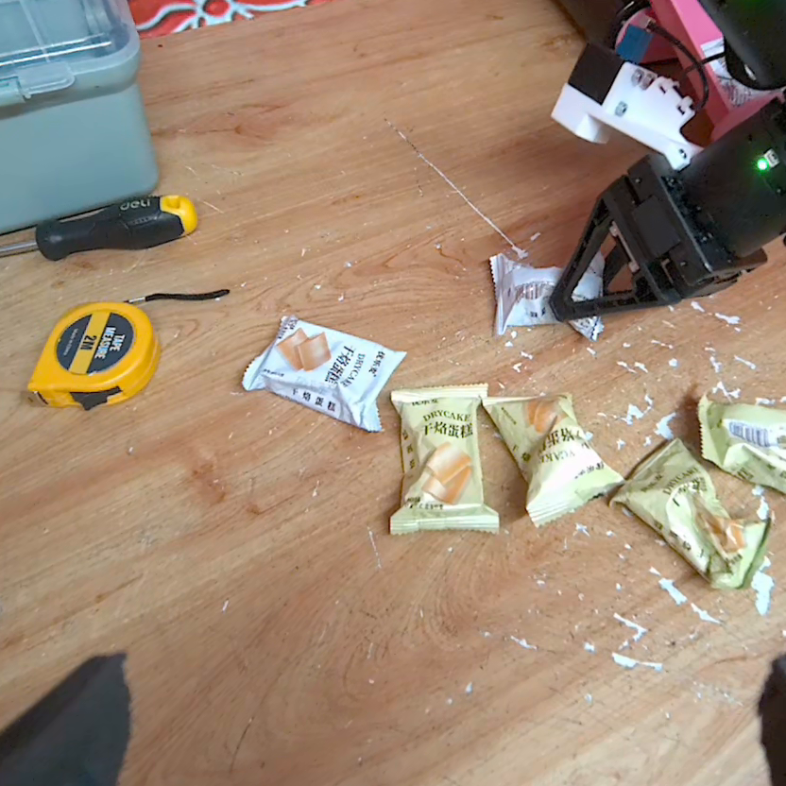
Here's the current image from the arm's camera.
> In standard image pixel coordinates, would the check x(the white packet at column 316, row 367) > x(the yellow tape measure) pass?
yes
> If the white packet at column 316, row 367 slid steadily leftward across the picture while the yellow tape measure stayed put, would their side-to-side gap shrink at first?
yes
